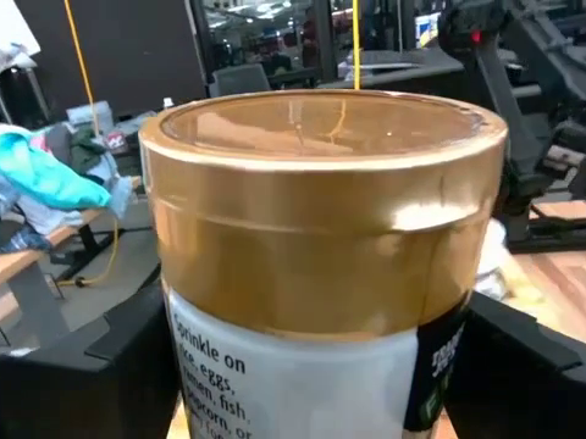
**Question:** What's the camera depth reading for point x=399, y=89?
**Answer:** 100.4 cm.

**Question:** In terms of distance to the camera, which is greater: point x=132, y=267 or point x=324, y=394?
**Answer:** Point x=132, y=267.

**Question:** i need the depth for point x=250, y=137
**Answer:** 8.9 cm.

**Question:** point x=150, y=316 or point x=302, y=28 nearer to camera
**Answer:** Point x=150, y=316.

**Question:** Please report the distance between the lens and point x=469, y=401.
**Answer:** 8.0 cm.

